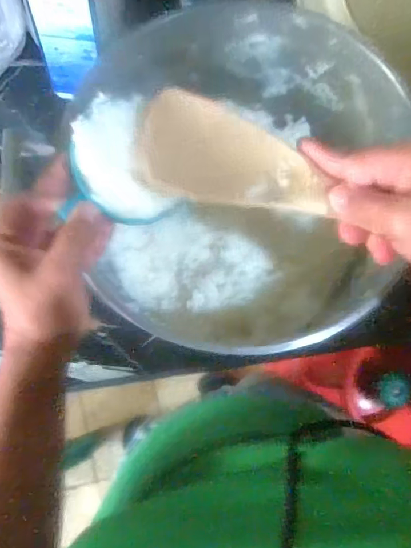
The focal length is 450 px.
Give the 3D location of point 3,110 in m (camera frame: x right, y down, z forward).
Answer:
(-0.278, -0.224, 0.625)

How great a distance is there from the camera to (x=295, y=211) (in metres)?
0.28

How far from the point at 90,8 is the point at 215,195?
34.8 cm

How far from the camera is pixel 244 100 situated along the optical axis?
1.746 ft

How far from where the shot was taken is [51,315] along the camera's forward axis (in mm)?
280

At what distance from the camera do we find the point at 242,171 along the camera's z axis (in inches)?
11.17

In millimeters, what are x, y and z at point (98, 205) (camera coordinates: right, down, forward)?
(-70, -45, 295)

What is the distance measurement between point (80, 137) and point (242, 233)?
9.81 inches

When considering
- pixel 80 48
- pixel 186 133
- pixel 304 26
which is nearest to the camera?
pixel 186 133

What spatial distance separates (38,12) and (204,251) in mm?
324

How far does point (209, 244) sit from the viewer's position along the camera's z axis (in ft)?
1.64

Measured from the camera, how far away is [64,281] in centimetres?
28.5

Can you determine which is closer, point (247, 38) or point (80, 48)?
point (247, 38)

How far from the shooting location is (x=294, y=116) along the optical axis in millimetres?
521

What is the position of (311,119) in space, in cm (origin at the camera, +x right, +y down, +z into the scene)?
(11.7, -16.9, 50.9)

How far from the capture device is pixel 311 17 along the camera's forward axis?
415mm

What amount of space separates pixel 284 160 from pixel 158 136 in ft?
0.26

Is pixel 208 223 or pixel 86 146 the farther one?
pixel 208 223

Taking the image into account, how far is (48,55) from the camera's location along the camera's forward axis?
556 mm

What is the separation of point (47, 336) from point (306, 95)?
1.219ft

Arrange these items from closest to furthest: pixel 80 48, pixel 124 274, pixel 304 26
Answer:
pixel 304 26 < pixel 124 274 < pixel 80 48

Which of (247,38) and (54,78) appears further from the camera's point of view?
(54,78)

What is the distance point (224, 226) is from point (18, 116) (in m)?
0.35
